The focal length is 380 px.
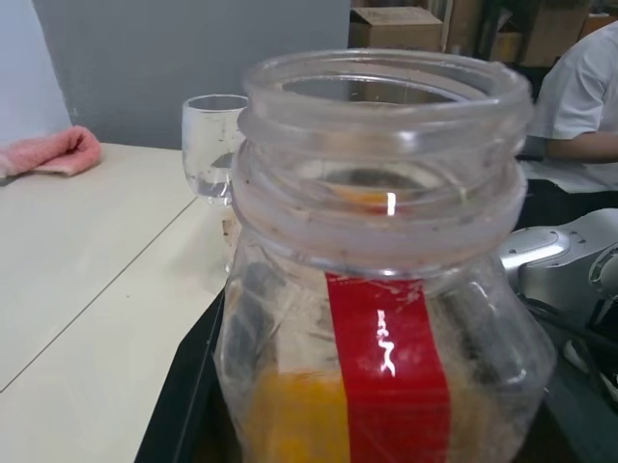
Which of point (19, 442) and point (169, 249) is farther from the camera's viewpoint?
point (169, 249)

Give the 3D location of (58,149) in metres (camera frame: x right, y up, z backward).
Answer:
(-0.395, 0.133, -0.594)

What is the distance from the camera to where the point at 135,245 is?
1.410 feet

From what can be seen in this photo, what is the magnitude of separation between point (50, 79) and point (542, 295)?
34.98 inches

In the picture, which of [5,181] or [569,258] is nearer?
[569,258]

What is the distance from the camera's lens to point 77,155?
603mm

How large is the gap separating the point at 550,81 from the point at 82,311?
42.38 inches

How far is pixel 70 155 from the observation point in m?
0.604

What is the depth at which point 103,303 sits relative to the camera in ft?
1.143

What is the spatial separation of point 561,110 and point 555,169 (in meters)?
0.140

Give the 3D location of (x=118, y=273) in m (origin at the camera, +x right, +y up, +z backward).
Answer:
(-0.194, -0.041, -0.386)

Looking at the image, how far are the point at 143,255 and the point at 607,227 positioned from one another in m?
0.421

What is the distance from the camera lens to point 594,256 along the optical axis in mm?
257

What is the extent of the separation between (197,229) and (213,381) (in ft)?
1.354

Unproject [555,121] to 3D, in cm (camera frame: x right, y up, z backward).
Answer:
(59.4, 27.1, -90.0)

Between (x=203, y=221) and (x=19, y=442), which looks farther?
(x=203, y=221)

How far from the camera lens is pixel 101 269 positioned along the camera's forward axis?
1.284 ft

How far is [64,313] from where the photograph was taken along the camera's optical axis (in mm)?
337

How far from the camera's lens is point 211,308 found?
0.076 metres

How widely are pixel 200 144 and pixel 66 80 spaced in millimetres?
639

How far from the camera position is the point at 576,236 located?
0.902 feet
